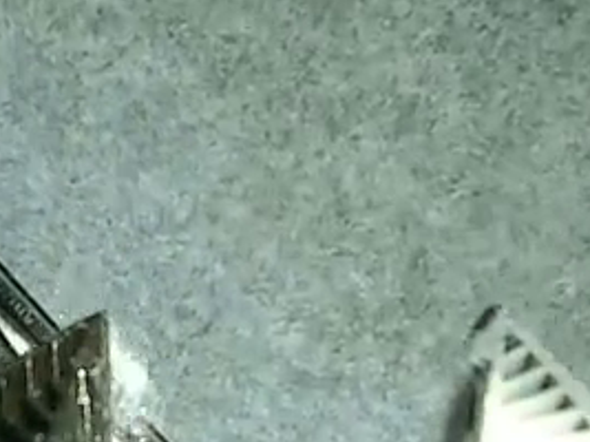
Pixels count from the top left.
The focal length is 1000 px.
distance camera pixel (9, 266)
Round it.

~17 centimeters.

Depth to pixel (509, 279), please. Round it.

~19 centimeters.

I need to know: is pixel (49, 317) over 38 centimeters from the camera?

No.

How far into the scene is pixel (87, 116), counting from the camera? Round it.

~17 centimeters.

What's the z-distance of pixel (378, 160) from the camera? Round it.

~19 centimeters.

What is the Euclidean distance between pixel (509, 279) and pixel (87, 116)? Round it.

~8 centimeters.

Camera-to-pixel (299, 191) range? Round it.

~18 centimeters.

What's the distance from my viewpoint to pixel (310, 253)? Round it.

~18 centimeters.

